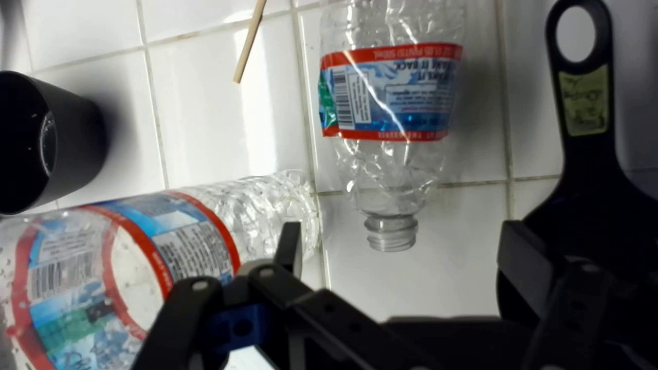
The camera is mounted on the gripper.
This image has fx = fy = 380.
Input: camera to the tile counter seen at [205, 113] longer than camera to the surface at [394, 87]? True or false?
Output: true
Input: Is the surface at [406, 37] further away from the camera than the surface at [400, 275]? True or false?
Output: false
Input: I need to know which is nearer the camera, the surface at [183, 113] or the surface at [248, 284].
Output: surface at [248, 284]
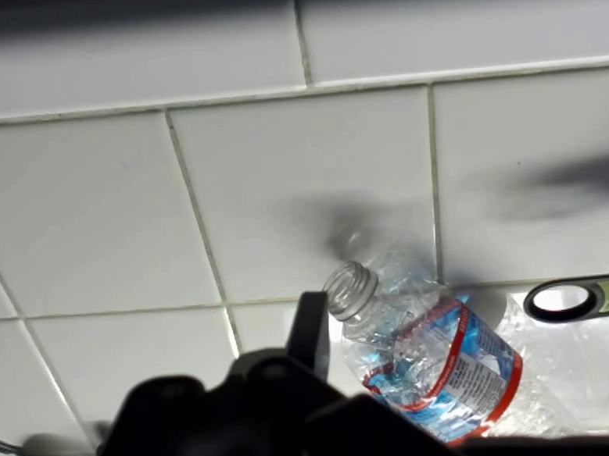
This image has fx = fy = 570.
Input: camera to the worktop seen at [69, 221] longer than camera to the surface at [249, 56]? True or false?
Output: true
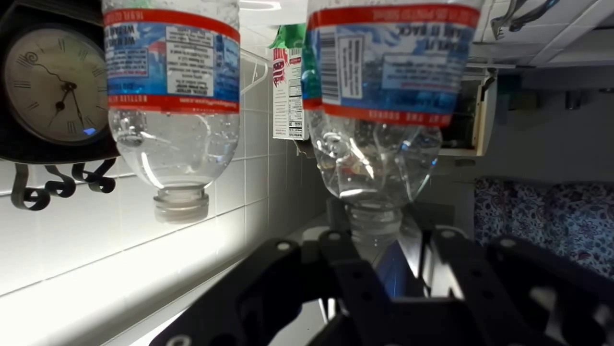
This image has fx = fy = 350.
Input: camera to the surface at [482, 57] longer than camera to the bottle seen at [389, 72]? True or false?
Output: true
